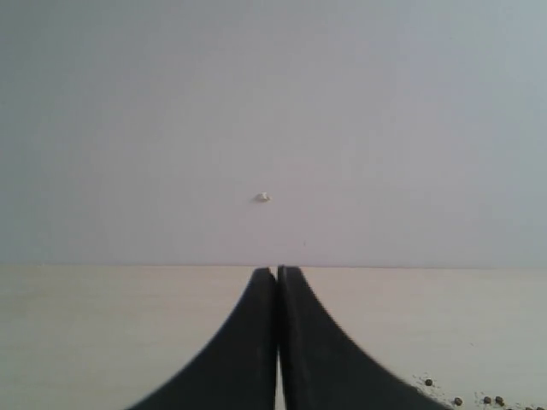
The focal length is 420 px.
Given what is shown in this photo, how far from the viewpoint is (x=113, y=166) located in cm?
63.3

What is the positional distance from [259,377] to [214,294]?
575mm

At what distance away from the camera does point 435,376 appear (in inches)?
19.48

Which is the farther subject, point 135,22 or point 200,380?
point 135,22

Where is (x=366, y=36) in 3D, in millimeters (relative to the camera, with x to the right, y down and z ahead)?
(142, -226, 639)

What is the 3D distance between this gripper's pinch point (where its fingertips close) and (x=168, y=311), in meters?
0.487

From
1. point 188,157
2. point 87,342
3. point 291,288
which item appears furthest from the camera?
point 188,157

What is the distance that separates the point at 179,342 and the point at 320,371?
1.571ft

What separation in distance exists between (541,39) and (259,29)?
462 mm

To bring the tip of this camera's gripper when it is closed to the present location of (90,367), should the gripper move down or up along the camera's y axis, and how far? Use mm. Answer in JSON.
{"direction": "down", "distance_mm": 160}

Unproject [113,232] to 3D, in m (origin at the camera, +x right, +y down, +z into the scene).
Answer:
(-0.249, 0.073, 0.663)

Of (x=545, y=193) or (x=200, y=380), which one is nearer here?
(x=200, y=380)

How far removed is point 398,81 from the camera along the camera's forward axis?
0.670m

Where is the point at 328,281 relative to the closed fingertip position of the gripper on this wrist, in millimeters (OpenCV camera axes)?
(93, 127, 582)

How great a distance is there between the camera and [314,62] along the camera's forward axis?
0.638 metres

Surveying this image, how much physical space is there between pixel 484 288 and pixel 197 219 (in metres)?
0.512

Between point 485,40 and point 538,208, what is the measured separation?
0.345 metres

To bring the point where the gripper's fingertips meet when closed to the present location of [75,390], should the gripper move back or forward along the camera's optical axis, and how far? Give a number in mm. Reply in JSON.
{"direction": "forward", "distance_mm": 296}

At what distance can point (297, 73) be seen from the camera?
637mm

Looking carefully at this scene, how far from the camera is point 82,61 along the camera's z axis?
58.0cm

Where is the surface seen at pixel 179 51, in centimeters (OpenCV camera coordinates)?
(-13.0, -19.0, 59.8)

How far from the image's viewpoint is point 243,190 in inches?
26.86

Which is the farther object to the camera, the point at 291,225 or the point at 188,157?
the point at 291,225

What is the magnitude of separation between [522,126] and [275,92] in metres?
0.440

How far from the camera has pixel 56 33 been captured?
22.20 inches

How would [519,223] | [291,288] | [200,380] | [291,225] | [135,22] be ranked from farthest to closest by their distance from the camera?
[519,223] → [291,225] → [135,22] → [291,288] → [200,380]

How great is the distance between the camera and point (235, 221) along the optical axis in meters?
0.696
